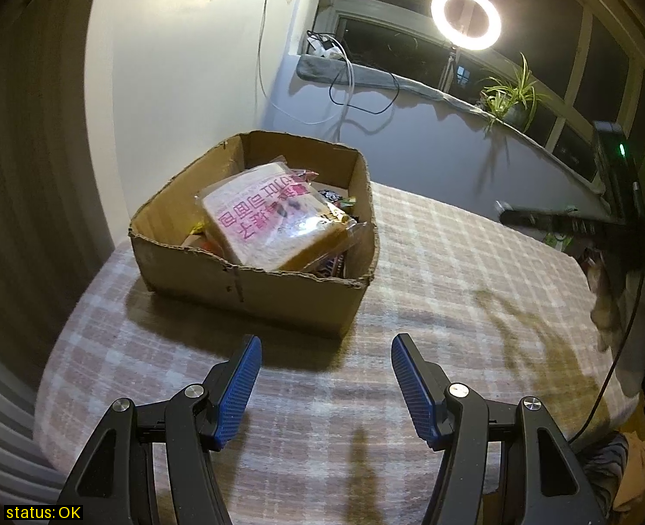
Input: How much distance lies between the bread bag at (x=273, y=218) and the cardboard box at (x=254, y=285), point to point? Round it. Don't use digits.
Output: two inches
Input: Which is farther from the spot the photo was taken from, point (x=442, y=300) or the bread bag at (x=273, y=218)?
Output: point (x=442, y=300)
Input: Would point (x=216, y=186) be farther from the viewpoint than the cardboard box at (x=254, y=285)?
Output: yes
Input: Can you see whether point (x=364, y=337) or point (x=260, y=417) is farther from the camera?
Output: point (x=364, y=337)
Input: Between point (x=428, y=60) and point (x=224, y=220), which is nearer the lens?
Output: point (x=224, y=220)
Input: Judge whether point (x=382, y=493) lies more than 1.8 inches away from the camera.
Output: yes
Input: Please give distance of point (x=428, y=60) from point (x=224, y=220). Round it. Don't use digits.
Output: forty-six inches
